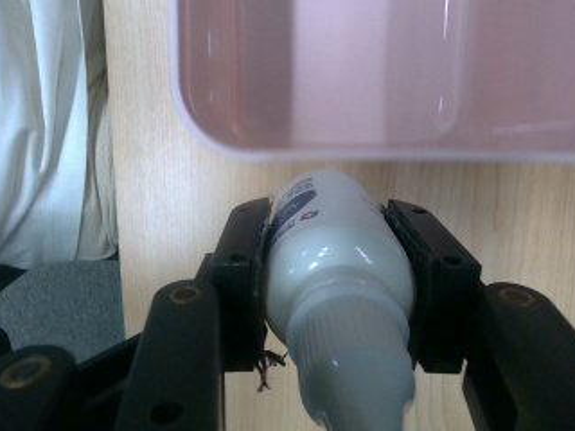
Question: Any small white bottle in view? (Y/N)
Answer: Y.

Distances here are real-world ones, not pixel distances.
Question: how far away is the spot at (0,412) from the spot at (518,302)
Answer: 8.1 cm.

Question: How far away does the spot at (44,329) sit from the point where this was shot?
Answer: 97.6 cm.

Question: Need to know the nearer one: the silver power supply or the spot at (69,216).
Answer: No silver power supply in view.

